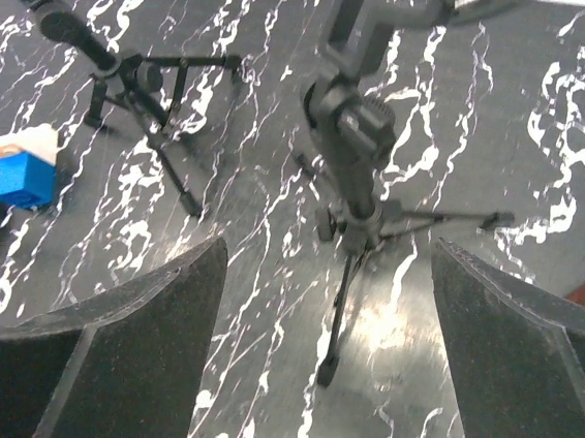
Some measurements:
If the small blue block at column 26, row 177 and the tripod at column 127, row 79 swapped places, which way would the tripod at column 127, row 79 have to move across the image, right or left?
Left
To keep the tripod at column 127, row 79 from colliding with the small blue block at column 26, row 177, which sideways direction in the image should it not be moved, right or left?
Left
